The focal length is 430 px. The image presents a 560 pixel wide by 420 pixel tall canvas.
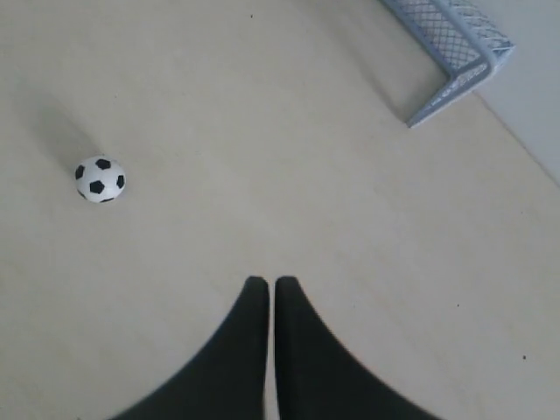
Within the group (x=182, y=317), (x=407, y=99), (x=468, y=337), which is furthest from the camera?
(x=407, y=99)

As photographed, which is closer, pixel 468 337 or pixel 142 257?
pixel 142 257

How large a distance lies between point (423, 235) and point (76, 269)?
30.1 centimetres

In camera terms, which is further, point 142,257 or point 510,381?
point 510,381

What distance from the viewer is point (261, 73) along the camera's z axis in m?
0.407

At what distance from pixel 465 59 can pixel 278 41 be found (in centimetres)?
18.6

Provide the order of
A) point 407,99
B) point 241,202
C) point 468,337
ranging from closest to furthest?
point 241,202
point 468,337
point 407,99

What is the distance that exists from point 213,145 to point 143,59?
98 millimetres

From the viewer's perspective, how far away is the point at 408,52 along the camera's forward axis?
0.458 m

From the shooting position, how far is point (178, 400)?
2.47 inches

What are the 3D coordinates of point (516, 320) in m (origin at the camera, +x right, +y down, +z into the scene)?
(0.226, 0.123, 0.413)

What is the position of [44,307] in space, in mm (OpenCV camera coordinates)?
(-169, 84, 315)

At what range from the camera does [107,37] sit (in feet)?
1.235

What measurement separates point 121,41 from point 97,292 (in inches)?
8.39

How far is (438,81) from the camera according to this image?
18.06 inches

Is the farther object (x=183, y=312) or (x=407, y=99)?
(x=407, y=99)

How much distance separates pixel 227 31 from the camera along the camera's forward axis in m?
0.409

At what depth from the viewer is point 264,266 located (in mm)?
363

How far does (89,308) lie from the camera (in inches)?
12.67

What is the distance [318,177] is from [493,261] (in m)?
0.193

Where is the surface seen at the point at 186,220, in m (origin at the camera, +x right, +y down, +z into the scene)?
(-0.076, 0.024, 0.355)

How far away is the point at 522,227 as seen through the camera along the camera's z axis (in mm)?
441

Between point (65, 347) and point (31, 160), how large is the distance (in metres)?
0.143
